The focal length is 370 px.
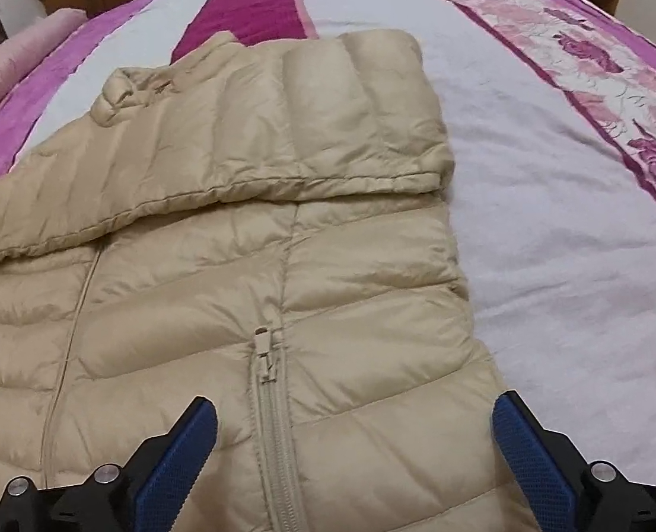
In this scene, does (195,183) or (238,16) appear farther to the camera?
(238,16)

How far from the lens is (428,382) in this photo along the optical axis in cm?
12.5

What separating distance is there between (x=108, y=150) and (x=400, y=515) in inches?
11.88

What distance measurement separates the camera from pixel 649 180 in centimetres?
19.0

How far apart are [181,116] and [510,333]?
25.1 cm

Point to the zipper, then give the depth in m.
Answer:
(276,446), 0.118 m

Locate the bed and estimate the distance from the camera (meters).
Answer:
(566, 255), 0.170 meters

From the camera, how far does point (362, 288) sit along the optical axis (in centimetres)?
15.6

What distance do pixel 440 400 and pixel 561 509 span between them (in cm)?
6.5

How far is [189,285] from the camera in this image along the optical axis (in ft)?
0.56

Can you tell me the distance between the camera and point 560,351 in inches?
5.65

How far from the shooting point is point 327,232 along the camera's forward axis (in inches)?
6.97

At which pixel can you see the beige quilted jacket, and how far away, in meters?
(217, 303), 0.159 meters

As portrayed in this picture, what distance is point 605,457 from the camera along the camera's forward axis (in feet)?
0.36

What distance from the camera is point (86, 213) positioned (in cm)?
20.7

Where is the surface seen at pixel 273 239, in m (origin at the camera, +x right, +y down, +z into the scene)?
(-0.027, -0.013, 0.180)

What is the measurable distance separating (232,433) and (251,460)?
13 millimetres

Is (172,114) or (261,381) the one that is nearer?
(261,381)

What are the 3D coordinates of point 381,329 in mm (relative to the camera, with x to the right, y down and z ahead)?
(21, 25, 142)

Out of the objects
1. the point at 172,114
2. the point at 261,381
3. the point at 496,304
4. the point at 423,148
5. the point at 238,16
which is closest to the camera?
the point at 261,381
